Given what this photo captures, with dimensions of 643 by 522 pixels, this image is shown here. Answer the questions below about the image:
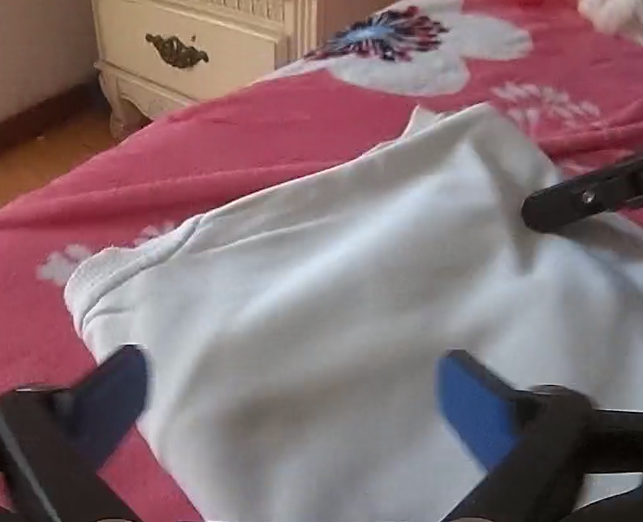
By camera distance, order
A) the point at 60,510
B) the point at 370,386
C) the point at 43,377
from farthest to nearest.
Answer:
the point at 43,377 > the point at 370,386 > the point at 60,510

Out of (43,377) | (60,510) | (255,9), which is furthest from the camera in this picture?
(255,9)

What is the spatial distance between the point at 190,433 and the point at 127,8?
974 millimetres

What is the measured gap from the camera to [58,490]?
6.8cm

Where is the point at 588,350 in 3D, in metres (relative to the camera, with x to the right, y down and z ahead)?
(0.098, 0.034, 0.208)

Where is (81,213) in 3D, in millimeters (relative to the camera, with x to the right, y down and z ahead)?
(-124, -24, 298)

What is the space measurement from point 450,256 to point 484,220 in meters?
0.030

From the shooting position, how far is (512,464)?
7.8 cm

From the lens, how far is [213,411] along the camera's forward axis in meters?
0.186

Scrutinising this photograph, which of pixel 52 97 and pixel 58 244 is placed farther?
pixel 52 97

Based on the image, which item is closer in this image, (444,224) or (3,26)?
(444,224)

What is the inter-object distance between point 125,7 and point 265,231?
2.938 ft

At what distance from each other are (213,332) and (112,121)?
1161mm

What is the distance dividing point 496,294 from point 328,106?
203 millimetres

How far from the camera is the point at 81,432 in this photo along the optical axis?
0.331 ft

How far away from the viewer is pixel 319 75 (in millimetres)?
422

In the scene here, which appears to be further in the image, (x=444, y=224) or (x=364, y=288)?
(x=444, y=224)

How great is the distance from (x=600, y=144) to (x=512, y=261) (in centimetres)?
18.2

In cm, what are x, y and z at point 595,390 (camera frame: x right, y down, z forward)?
(9.6, 4.6, 19.7)

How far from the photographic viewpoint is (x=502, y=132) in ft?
1.012

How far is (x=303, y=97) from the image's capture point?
0.395m

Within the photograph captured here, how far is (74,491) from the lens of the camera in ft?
0.226

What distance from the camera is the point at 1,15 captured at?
104.1 cm
